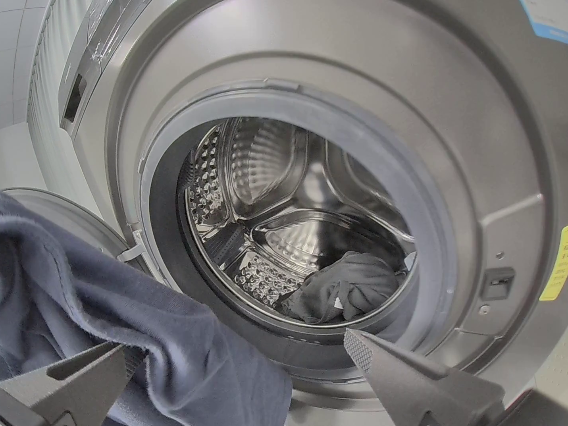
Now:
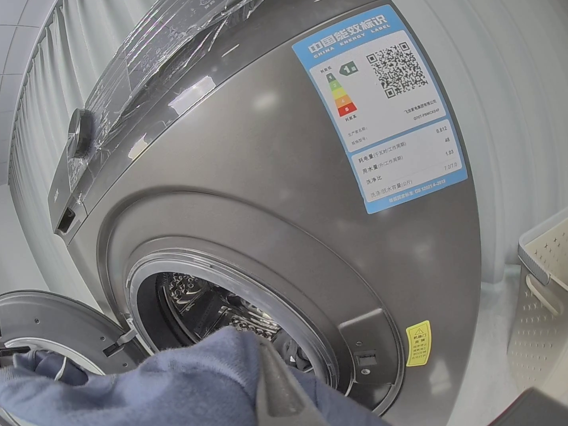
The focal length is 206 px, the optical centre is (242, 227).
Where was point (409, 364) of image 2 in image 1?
[542, 297]
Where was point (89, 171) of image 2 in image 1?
[118, 2]
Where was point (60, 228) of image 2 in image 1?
[67, 117]
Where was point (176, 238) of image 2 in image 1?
[235, 63]
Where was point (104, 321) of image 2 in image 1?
[104, 230]
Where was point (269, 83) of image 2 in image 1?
out of view
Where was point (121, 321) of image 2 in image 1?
[126, 232]
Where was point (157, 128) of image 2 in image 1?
out of view
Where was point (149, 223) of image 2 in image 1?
[193, 50]
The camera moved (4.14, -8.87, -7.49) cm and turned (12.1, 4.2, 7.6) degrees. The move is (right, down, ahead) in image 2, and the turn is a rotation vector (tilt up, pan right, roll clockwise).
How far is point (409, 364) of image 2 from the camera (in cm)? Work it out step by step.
In image 1: (542, 297)
Lens distortion: too large to triangulate
Depth ≈ 12.7 cm
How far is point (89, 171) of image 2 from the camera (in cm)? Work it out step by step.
In image 1: (118, 2)
Lens distortion: too large to triangulate
Depth ≈ 20.6 cm
